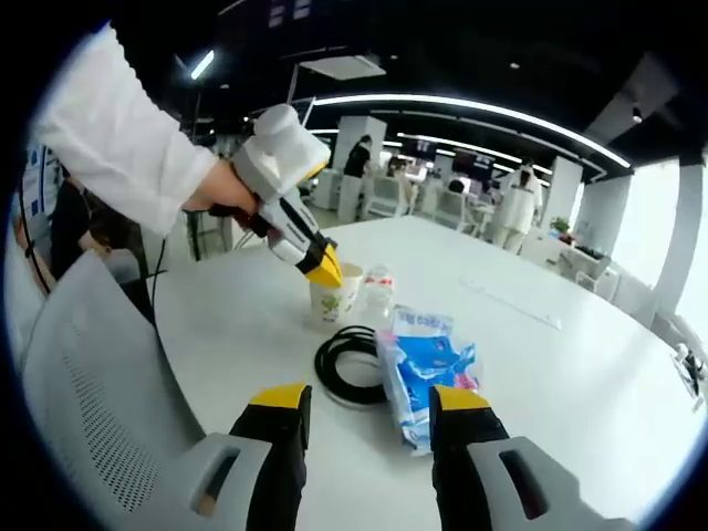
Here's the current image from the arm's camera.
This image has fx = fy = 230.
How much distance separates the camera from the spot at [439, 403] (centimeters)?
Depth: 8.4 centimeters.
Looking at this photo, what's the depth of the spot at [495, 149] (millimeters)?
4524 millimeters.
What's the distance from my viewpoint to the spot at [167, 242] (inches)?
46.0 inches.
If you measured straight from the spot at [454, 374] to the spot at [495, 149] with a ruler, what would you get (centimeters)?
Around 620.7 centimeters, point to point.
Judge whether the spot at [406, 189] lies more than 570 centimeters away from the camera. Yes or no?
no
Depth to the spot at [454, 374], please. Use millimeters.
227 millimeters, roughly.
